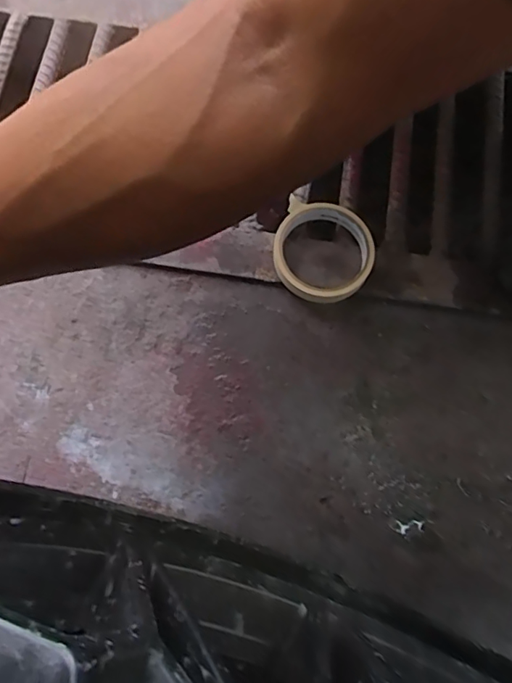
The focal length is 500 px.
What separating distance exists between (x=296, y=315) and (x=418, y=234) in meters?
0.14

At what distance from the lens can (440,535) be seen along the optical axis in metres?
0.42

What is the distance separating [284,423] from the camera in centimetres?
44.0

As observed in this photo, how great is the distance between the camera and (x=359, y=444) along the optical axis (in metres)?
0.43

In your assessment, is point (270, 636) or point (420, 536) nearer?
point (270, 636)

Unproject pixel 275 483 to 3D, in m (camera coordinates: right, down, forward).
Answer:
(0.016, 0.122, 0.425)

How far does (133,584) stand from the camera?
0.798 feet

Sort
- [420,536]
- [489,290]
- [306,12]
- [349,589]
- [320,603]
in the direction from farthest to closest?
1. [489,290]
2. [420,536]
3. [349,589]
4. [320,603]
5. [306,12]

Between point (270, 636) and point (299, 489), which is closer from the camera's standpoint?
point (270, 636)

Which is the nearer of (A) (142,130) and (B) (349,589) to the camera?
(A) (142,130)

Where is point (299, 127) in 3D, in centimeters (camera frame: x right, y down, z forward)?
(1.5, -7.4, 17.2)

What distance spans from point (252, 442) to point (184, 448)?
6.0cm

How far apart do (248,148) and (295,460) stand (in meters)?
0.31

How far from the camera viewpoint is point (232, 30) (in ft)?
0.57

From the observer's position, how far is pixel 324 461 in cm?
42.8

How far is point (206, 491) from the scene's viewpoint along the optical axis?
42.4 cm

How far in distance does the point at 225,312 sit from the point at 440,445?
0.22 meters

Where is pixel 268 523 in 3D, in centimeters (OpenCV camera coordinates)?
(1.1, 15.2, 41.5)

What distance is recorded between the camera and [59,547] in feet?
0.89

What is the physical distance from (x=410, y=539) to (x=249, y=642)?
168 millimetres

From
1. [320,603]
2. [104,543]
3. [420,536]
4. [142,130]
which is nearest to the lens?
[142,130]

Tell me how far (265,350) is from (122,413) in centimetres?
14.0

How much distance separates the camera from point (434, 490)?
41.4 cm
